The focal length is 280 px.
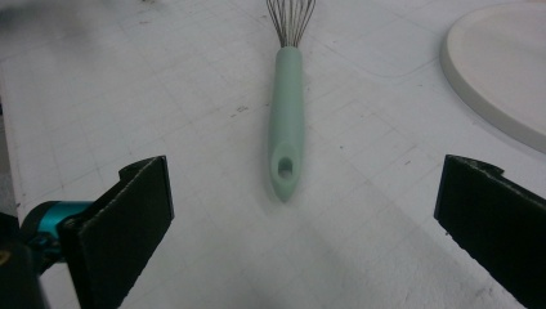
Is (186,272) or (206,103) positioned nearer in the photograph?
(186,272)

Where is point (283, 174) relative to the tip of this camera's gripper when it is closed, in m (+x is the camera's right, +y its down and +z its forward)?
(-0.002, 0.006, 0.057)

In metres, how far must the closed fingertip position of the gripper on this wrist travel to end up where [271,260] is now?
0.066

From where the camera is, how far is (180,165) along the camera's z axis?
0.634ft

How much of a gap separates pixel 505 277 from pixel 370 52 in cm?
23.2

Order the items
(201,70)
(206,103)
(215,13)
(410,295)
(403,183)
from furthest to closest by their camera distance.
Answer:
(215,13) → (201,70) → (206,103) → (403,183) → (410,295)

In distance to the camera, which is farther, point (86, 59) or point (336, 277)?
point (86, 59)

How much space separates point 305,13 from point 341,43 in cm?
6.7

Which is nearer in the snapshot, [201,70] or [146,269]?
[146,269]

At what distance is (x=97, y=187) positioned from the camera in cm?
18.5

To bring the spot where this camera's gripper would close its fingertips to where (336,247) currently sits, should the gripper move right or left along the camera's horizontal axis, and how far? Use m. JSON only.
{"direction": "right", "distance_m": 0.027}

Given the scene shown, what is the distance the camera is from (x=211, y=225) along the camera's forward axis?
0.166 metres

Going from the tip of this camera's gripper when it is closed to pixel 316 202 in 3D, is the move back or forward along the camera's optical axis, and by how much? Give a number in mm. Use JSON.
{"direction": "forward", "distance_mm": 60}

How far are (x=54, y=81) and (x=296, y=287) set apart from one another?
27.7cm

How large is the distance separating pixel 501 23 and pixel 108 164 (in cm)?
36.2

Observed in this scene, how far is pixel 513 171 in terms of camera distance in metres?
0.178

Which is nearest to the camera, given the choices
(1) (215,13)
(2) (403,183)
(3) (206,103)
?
(2) (403,183)

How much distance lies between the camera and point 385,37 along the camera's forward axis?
276 millimetres

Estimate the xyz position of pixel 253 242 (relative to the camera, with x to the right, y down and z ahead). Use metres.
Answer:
(-0.011, 0.050, 0.159)

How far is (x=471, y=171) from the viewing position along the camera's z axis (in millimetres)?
80

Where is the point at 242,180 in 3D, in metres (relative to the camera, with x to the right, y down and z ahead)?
(-0.020, 0.018, 0.184)

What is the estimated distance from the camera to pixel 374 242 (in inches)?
6.13

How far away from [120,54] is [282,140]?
0.211m

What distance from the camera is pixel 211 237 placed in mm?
161

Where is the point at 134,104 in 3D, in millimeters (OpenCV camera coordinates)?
(-115, -41, 233)

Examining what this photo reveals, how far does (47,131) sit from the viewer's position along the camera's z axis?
218 millimetres
